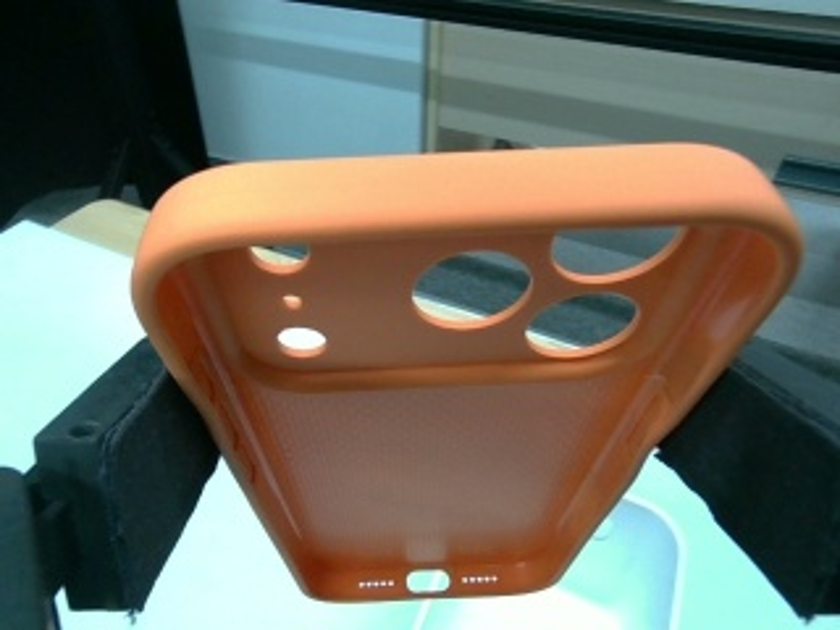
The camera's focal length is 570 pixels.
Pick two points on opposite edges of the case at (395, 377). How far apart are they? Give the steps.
Physical size ≈ 6.9 cm
Edge pixels: (183, 386), (729, 363)
Size in pixels = √((729 − 183)² + (386 − 363)²) = 546 px
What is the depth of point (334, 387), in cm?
8.5
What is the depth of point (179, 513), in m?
0.080
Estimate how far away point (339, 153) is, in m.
1.647
